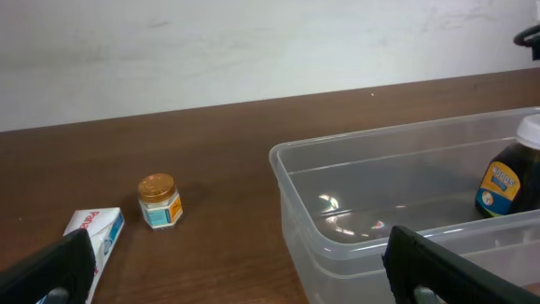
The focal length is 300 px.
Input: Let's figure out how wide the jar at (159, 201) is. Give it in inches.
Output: Roughly 1.7 in
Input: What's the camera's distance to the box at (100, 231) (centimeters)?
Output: Roughly 28.8 cm
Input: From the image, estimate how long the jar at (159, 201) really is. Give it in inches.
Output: Roughly 2.4 in
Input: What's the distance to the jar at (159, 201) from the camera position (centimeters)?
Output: Roughly 31.8 cm
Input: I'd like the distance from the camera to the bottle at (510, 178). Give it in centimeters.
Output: Roughly 28.5 cm
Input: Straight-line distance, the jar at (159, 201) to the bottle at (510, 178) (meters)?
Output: Roughly 0.345 m
